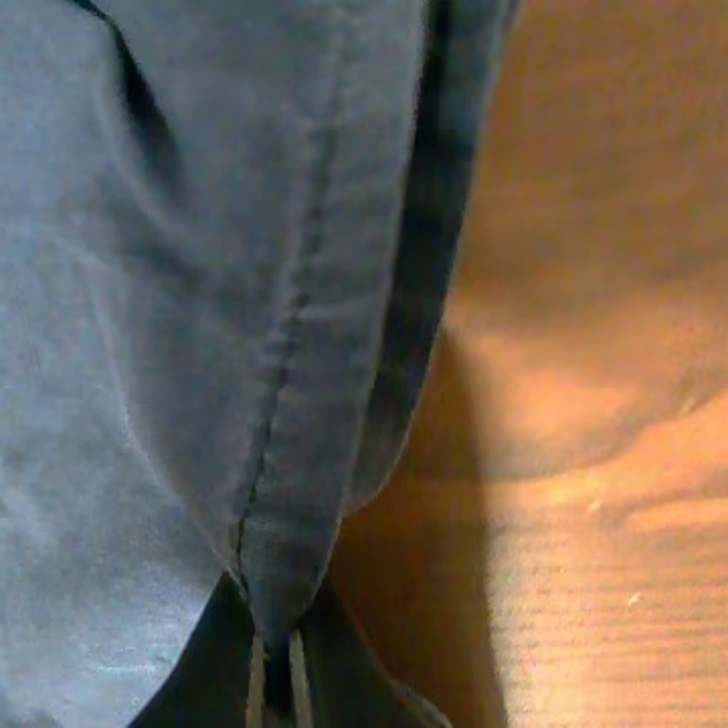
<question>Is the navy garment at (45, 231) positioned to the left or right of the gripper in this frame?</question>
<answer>left</answer>
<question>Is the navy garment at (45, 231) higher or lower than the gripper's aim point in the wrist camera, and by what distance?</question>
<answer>up 30 millimeters</answer>
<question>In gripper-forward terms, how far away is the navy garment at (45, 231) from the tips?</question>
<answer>101 millimeters</answer>
